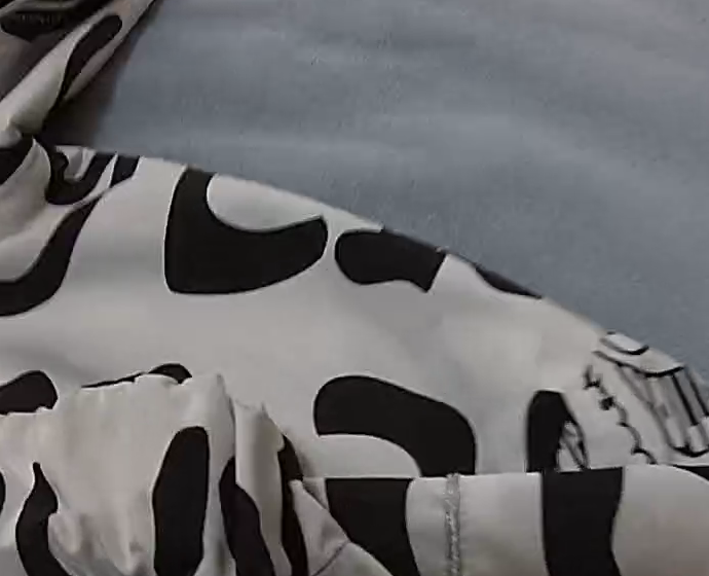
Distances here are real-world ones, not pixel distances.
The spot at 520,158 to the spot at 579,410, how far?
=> About 8.5 cm.
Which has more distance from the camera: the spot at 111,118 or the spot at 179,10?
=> The spot at 179,10.
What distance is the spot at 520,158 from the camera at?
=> About 17.9 cm.
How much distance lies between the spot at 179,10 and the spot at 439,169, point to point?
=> About 16.5 cm.
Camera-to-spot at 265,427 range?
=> About 11.3 cm.
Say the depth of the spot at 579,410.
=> About 12.2 cm.
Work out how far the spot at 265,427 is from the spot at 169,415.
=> About 2.1 cm.
